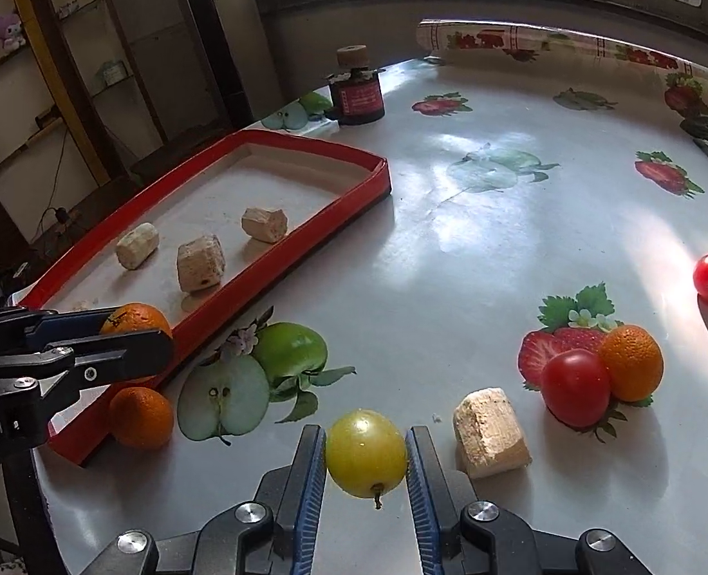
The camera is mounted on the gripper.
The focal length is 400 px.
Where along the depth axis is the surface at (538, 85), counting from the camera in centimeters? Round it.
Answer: Roughly 47 centimetres from the viewpoint.
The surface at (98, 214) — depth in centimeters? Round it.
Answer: Roughly 153 centimetres from the viewpoint.
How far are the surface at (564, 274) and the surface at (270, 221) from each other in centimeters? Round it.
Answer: Looks like 20 centimetres.
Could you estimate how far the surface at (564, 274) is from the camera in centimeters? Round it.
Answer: Estimated at 22 centimetres.
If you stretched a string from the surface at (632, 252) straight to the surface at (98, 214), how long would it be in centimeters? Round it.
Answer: It comes to 191 centimetres.
